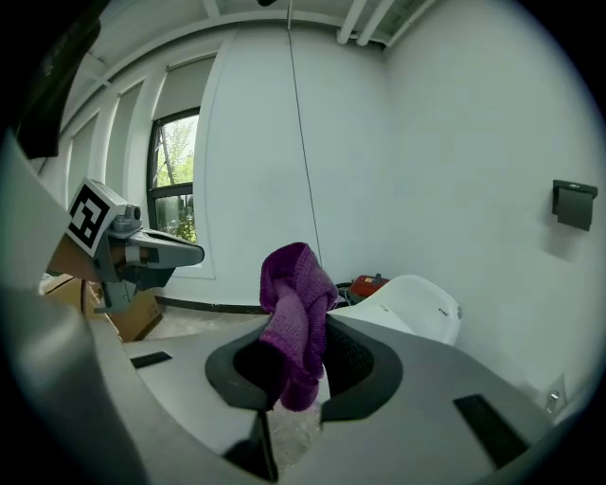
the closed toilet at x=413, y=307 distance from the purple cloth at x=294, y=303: 64 centimetres.
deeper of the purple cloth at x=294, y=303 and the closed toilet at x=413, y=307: The closed toilet.
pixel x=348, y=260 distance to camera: 110 centimetres.
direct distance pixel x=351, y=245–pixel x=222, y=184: 103 centimetres.
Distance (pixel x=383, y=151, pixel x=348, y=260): 92 centimetres.
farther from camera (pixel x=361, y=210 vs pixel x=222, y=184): Pixel x=361, y=210.
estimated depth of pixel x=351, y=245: 107 centimetres.
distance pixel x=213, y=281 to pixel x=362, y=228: 124 centimetres.
